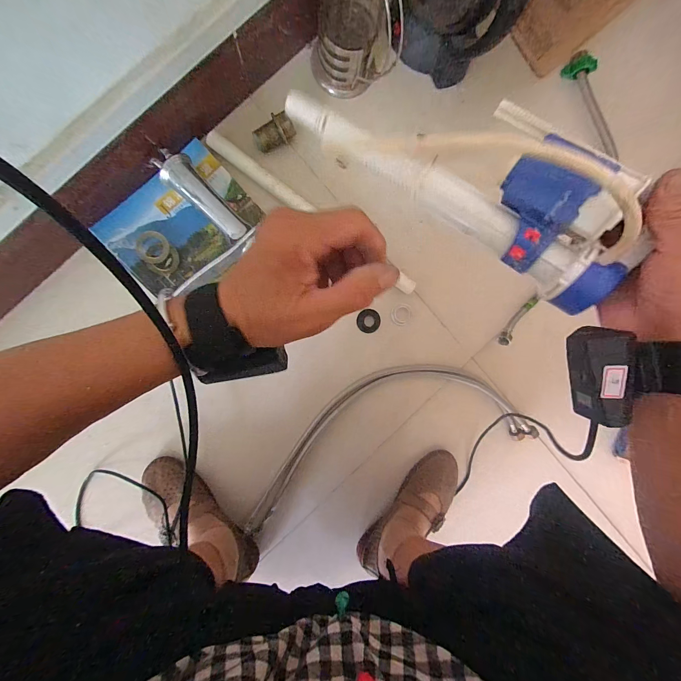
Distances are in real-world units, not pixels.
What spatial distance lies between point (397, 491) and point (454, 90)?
0.711m

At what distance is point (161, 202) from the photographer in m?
0.464

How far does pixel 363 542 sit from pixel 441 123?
776mm

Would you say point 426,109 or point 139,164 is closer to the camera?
point 139,164

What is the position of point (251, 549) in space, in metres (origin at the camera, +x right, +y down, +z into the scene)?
(-0.154, 0.363, 0.506)

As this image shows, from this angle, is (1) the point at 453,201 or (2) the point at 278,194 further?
(2) the point at 278,194

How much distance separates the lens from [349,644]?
203mm

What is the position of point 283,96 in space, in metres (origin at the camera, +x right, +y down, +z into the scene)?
(-0.094, -0.400, 0.479)

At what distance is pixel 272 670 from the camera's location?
0.184m

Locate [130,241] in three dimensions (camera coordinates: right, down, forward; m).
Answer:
(-0.329, -0.155, 0.459)

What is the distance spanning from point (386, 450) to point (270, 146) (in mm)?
553

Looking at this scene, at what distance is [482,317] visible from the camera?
54.3 cm

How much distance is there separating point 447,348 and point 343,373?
199 mm

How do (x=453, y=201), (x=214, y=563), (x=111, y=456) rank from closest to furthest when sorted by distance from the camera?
(x=453, y=201) < (x=214, y=563) < (x=111, y=456)

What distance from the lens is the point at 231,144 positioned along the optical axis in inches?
17.90

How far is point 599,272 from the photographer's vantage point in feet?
0.748

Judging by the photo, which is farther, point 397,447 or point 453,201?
point 397,447

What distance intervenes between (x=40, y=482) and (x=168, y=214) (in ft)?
1.412

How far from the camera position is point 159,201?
46.1cm

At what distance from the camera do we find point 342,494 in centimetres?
54.6

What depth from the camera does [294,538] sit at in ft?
1.763

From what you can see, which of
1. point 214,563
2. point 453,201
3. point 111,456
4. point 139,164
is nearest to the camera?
point 453,201

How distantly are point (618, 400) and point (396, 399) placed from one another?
357 mm
